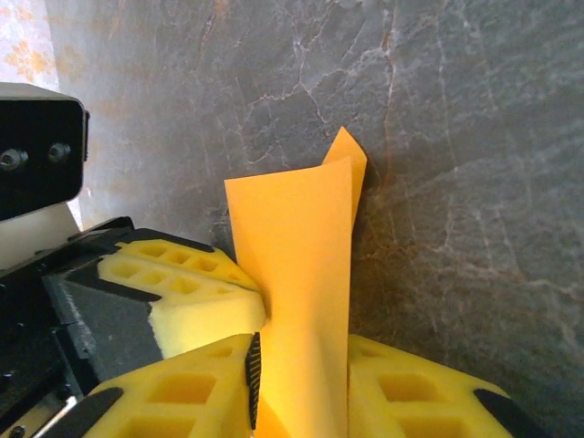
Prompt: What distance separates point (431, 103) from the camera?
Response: 0.076 m

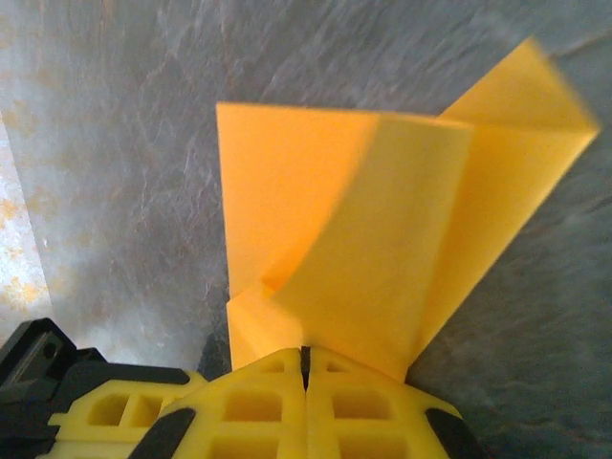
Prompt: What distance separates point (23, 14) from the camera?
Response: 0.277 m

